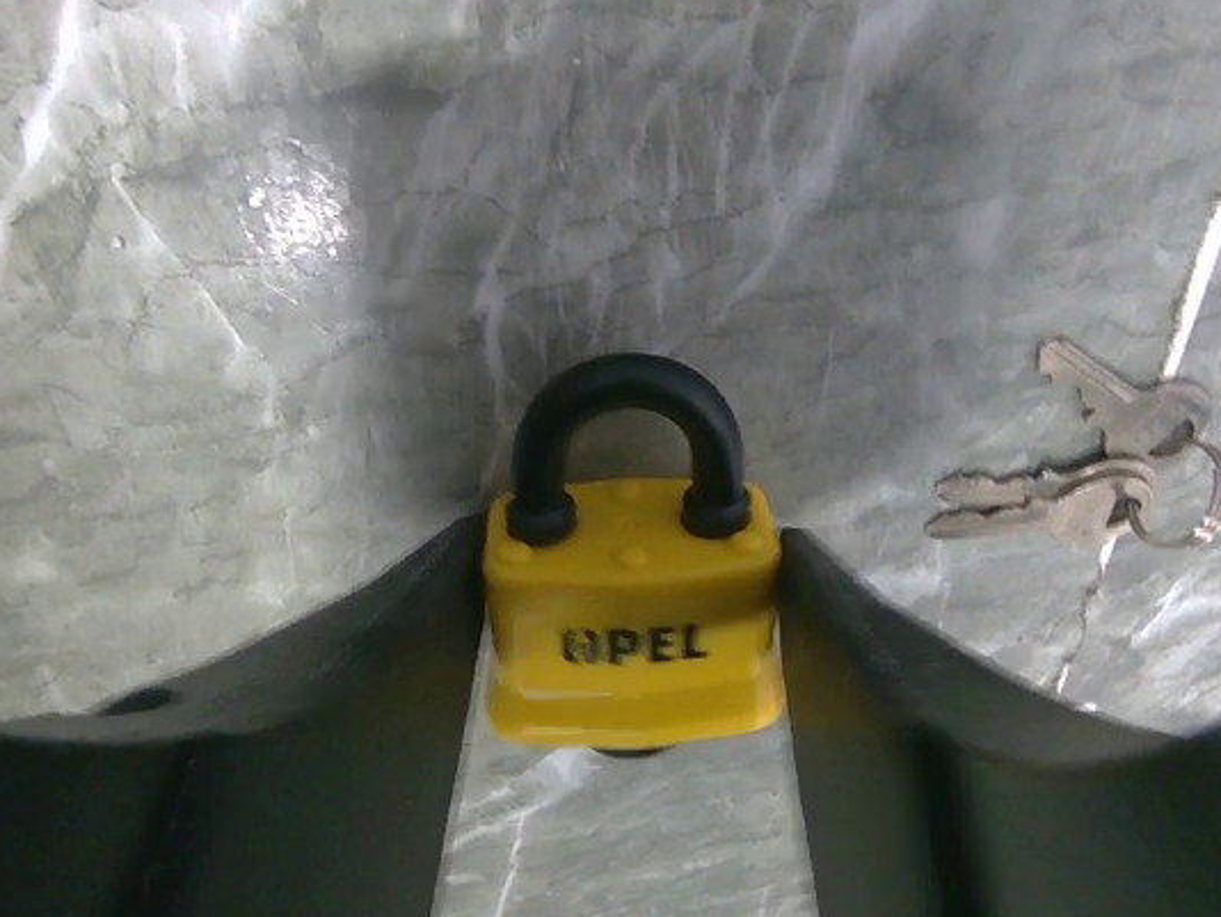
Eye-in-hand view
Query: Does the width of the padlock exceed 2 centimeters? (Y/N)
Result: Y.
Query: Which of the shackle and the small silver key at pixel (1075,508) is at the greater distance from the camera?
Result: It would be the small silver key.
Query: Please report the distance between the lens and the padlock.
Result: I'd estimate 12.9 centimeters.
